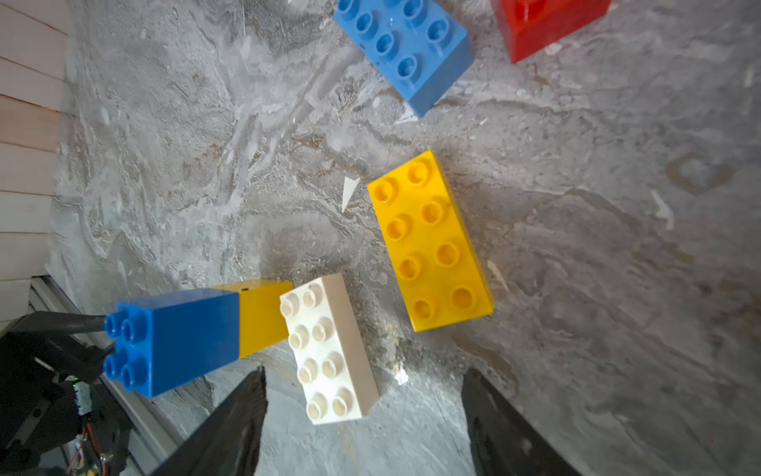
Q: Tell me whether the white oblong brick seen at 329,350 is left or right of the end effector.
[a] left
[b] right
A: [a] left
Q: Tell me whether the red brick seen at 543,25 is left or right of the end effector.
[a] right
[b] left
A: [a] right
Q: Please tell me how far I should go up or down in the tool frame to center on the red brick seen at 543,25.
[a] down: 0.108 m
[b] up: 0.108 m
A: [b] up: 0.108 m
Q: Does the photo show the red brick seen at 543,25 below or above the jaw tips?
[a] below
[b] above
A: [b] above
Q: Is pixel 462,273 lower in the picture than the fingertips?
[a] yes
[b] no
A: [b] no
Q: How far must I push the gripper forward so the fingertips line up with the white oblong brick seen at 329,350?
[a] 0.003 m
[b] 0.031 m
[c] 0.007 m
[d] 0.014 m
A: [b] 0.031 m
